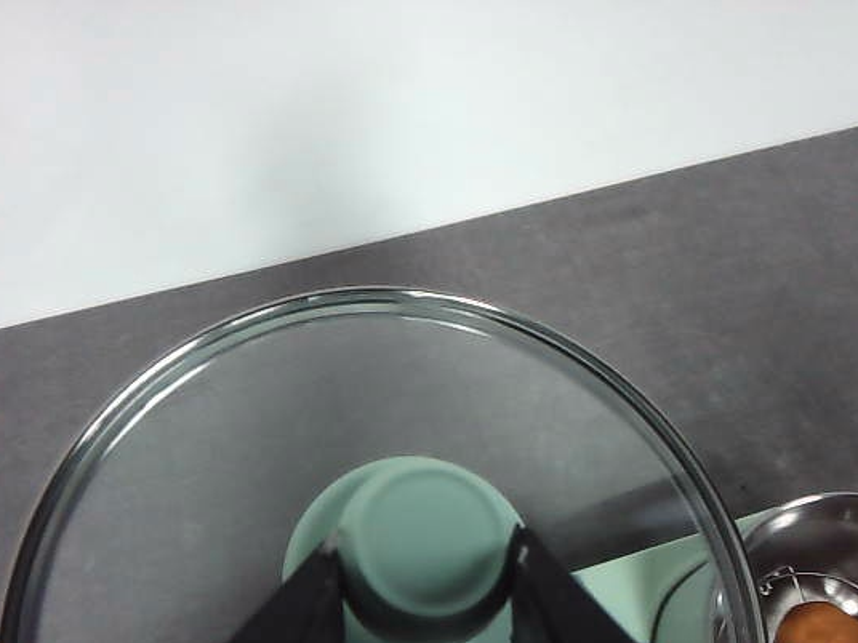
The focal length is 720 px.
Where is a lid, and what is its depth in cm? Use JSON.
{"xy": [164, 523], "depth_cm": 46.5}
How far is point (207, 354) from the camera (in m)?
0.174
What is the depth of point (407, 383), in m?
0.499
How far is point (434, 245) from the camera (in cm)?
60.6
